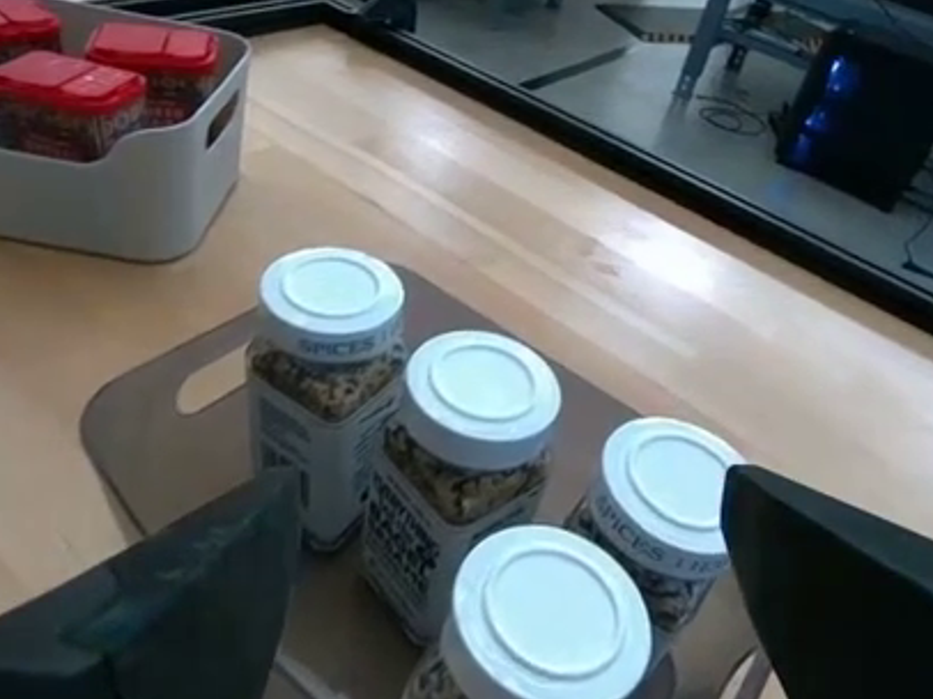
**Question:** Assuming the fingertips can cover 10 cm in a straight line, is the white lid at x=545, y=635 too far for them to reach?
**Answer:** No

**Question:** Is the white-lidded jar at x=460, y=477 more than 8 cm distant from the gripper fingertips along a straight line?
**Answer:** Yes

